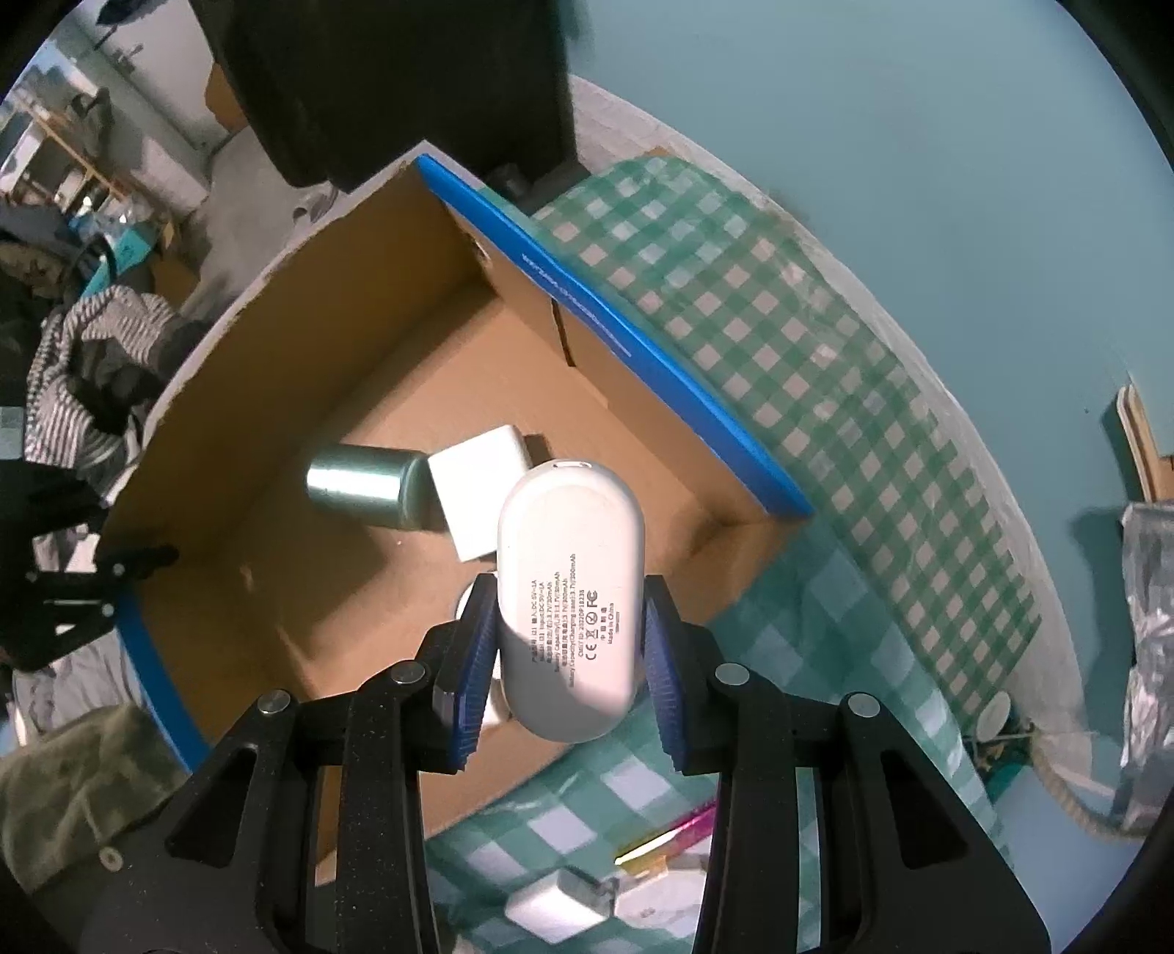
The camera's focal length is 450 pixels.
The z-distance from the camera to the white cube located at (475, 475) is 8.8 inches.
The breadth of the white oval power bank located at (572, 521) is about 1.3 inches.
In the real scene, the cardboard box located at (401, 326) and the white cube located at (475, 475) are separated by 4.5 inches, point to point.
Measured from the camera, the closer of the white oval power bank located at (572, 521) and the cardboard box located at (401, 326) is the white oval power bank.
